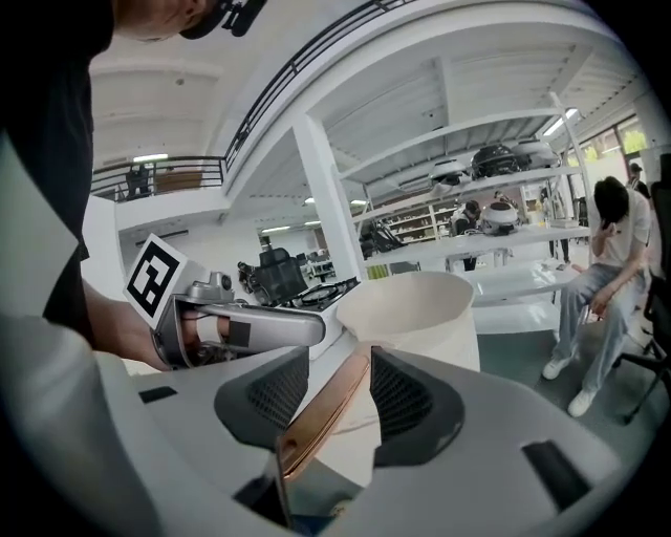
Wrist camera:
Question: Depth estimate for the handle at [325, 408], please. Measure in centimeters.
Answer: 10.4 cm.

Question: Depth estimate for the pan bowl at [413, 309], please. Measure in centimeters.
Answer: 40.2 cm.

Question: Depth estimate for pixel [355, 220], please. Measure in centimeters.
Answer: 134.8 cm.

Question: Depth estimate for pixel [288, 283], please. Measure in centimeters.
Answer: 163.3 cm.

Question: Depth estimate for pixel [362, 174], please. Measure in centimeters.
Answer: 135.5 cm.

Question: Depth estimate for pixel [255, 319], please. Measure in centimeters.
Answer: 11.0 cm.

